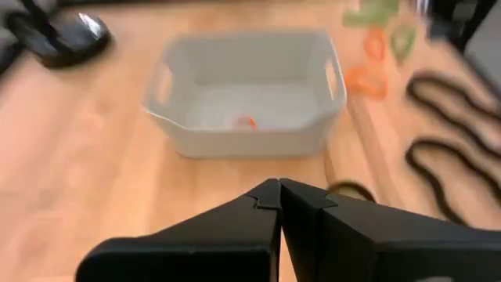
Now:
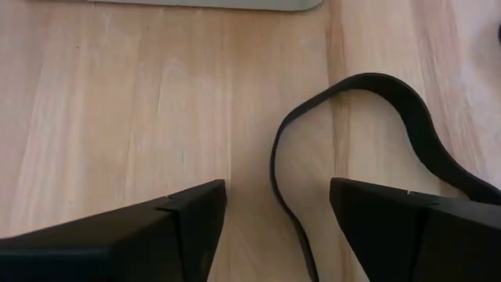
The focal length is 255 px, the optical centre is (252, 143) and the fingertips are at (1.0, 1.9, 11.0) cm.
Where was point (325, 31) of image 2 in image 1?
[323, 164]
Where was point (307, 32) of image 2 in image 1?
[314, 165]
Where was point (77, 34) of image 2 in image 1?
[211, 172]
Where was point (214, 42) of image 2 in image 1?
[272, 172]
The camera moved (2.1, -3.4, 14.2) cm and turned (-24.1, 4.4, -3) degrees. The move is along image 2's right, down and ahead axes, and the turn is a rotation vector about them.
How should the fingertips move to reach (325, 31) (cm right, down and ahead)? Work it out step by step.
In image 1: (323, 164)
Lens distortion: small
Corrected for the turn = (323, 164) rotated by (24.1, -4.4, 3) degrees = (307, 57)
Shift in y = 57 - 31 = 26 px
Pixels from centre = 57 - 143 = -86 px
Depth = (focal length * move down - pixels from centre * move ahead) / shift = (255 * (-3.4) - (-86) * 14.2) / 26 = (-867 - (-1221.2)) / 26 = 354.2 / 26 = 13.6 cm
Right of the camera = (x - centre x) * depth / focal length = (325 - 252) * 13.6 / 255 = 3.9 cm
Down from the camera = (y - centre y) * depth / focal length = (31 - 143) * 13.6 / 255 = -6.0 cm
Offset = (right, down, depth) - fingertips = (3.9, -6.0, 13.6) - (1.0, 1.9, 11.0) = (2.9, -7.9, 2.6) cm
Between the fingers? no
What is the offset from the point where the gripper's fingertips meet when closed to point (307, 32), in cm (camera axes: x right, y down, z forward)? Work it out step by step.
In image 1: (314, 165)
Lens distortion: small
Corrected for the turn = (314, 165) rotated by (24.1, -4.4, 3) degrees = (298, 58)
Shift in y = 58 - 32 = 26 px
Pixels from centre = 58 - 143 = -85 px
Depth = (focal length * move down - pixels from centre * move ahead) / shift = (255 * (-3.4) - (-85) * 14.2) / 26 = (-867 - (-1207)) / 26 = 340 / 26 = 13.1 cm
Right of the camera = (x - centre x) * depth / focal length = (307 - 252) * 13.1 / 255 = 2.8 cm
Down from the camera = (y - centre y) * depth / focal length = (32 - 143) * 13.1 / 255 = -5.7 cm
Offset = (right, down, depth) - fingertips = (2.8, -5.7, 13.1) - (1.0, 1.9, 11.0) = (1.8, -7.6, 2.1) cm
Between the fingers? no
